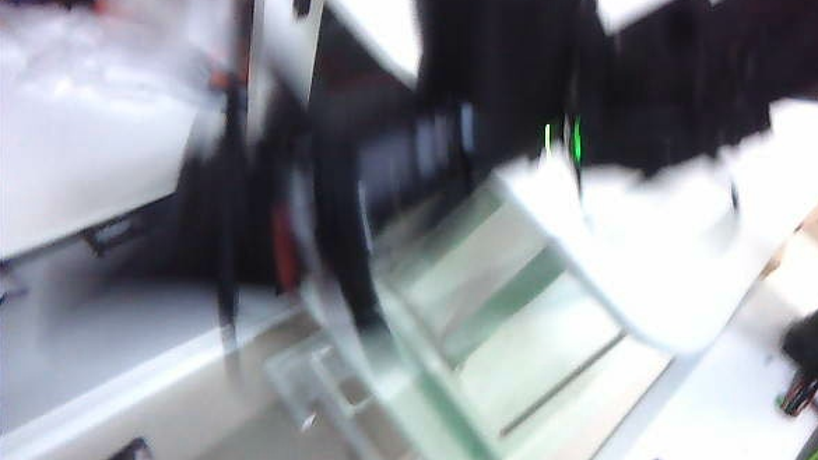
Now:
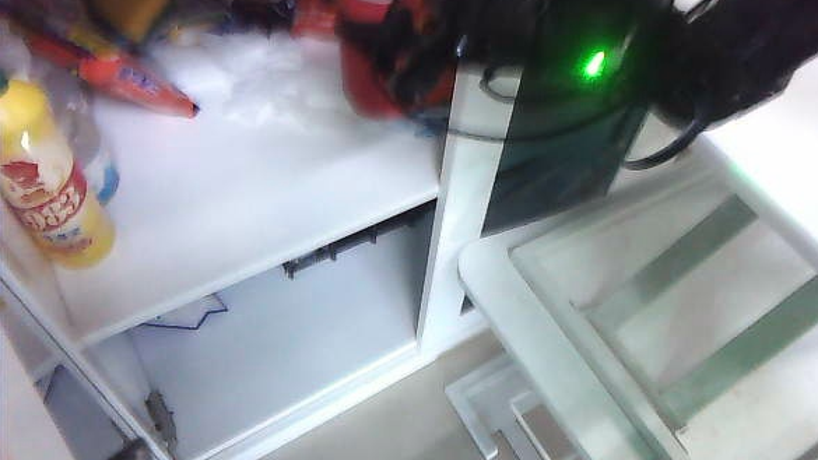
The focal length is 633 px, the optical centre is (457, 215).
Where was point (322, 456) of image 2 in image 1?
[132, 437]
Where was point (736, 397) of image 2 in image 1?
[506, 341]
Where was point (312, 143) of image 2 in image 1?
[113, 116]
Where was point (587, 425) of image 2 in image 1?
[380, 370]
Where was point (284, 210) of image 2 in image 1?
[82, 179]
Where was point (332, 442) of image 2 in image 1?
[142, 423]
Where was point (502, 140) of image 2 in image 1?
hidden
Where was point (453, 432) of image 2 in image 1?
[270, 404]
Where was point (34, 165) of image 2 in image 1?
out of view
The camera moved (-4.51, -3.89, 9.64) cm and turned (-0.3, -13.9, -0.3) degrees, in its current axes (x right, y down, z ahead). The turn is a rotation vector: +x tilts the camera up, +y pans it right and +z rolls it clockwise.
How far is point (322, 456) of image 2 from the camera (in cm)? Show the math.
Same point in image 1: (132, 437)
Lens distortion: small
Corrected for the turn = (132, 437) rotated by (0.3, 13.9, 0.3) degrees = (307, 413)
Parallax in y = 413 - 456 = -43 px
Pixels from centre = 413 - 215 = 198 px
Depth = (focal length · move down - pixels from centre · move ahead) / parallax = (633 · (-3.89) - 198 · 9.64) / (-43) = (-2462.37 - 1908.72) / (-43) = -4371.09 / (-43) = 101.7 cm
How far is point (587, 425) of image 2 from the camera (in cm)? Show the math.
Same point in image 1: (380, 370)
Lens distortion: small
Corrected for the turn = (380, 370) rotated by (0.3, 13.9, 0.3) degrees = (534, 366)
Parallax in y = 366 - 425 = -59 px
Pixels from centre = 366 - 215 = 151 px
Depth = (focal length · move down - pixels from centre · move ahead) / parallax = (633 · (-3.89) - 151 · 9.64) / (-59) = (-2462.37 - 1455.64) / (-59) = -3918.01 / (-59) = 66.4 cm
